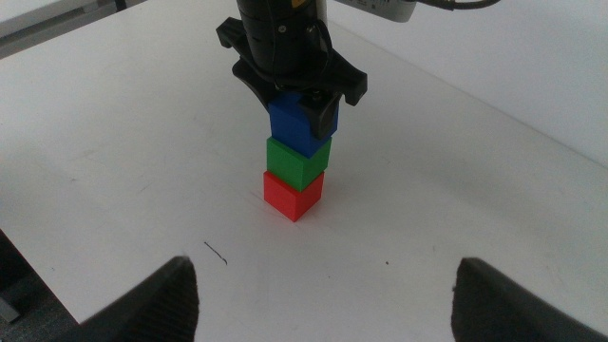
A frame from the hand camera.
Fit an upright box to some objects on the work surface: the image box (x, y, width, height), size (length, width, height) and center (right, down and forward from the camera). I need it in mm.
- red cube: [264, 171, 60, 50], [67, 33, 51], [-12, 32, 487] mm

